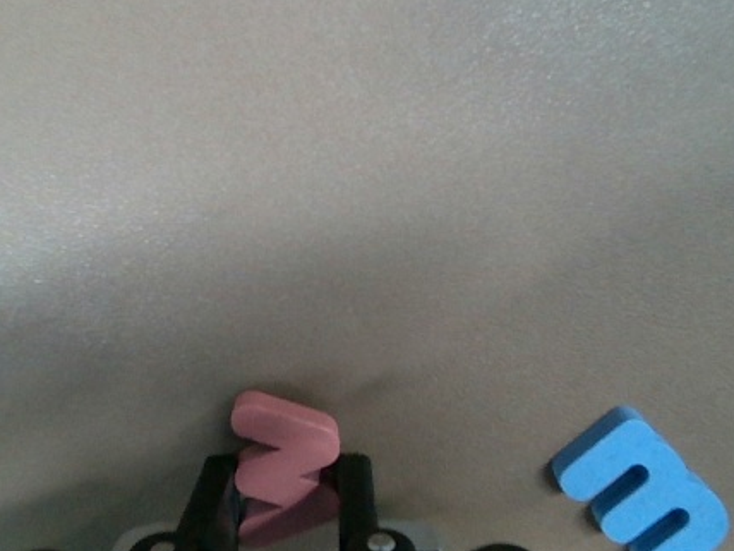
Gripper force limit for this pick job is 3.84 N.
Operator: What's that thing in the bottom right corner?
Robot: A blue foam letter, m-shaped
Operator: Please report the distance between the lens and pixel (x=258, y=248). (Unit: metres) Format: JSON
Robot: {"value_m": 0.151}
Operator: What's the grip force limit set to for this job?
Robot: The grip force limit is 3.84 N.
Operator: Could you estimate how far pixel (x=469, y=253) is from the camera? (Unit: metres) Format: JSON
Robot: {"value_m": 0.150}
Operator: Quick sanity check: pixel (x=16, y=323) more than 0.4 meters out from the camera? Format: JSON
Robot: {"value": false}
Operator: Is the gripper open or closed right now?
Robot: Closed on an object
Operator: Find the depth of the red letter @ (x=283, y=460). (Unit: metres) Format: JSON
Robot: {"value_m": 0.149}
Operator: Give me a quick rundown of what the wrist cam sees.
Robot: The view shows a plain grey-brown surface with a pinkish-red, zigzag-shaped foam letter between the black gripper fingers at the bottom. A blue foam letter shaped like an m lies at the lower right, partly cut off by the frame. The rest of the surface is empty.
